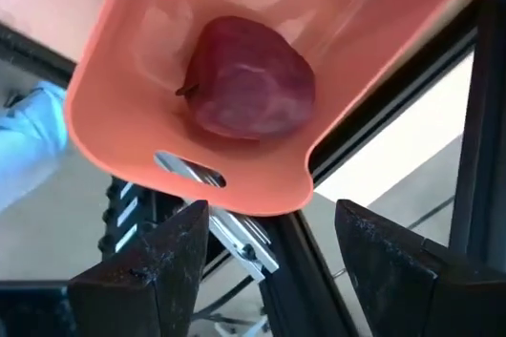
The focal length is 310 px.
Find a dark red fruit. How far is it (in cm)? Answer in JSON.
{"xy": [247, 79], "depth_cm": 16.1}
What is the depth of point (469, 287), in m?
0.051
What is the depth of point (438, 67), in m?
0.214
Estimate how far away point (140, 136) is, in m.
0.170
